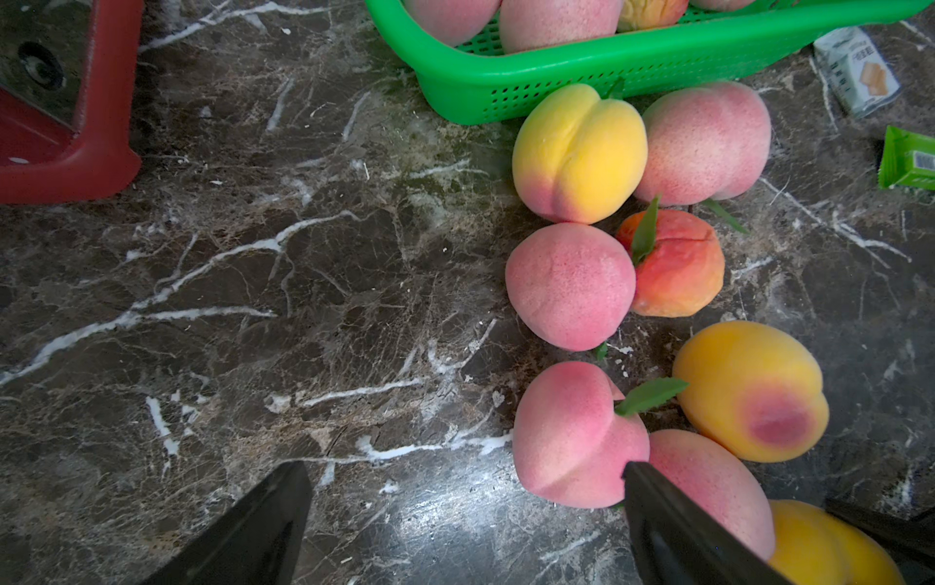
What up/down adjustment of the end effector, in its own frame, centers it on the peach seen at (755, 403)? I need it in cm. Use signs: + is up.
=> -5.0
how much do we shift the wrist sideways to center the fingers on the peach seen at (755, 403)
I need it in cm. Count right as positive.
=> 16.7
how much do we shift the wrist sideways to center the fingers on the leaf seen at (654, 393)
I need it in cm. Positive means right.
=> 10.5
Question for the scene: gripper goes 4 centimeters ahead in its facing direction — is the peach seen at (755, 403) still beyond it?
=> yes
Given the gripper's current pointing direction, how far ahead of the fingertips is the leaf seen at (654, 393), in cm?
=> 7.6
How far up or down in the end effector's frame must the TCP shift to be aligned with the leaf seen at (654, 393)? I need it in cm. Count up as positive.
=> -4.1
